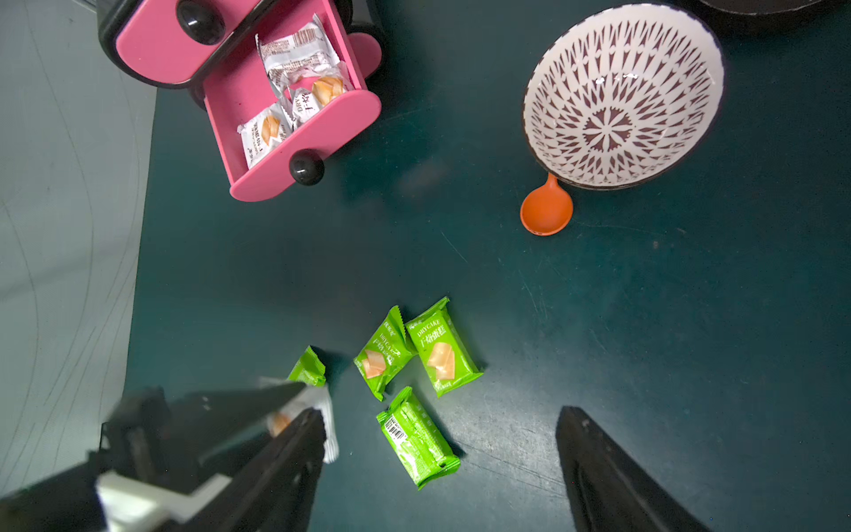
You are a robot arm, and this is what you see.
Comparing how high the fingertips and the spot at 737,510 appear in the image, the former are higher.
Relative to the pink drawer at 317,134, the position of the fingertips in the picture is lower.
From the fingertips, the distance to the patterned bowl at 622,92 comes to 25.9 cm.
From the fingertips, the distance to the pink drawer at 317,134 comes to 25.1 cm.
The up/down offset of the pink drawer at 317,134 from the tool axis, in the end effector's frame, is 6.3 cm up.
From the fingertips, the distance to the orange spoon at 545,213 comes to 21.2 cm.
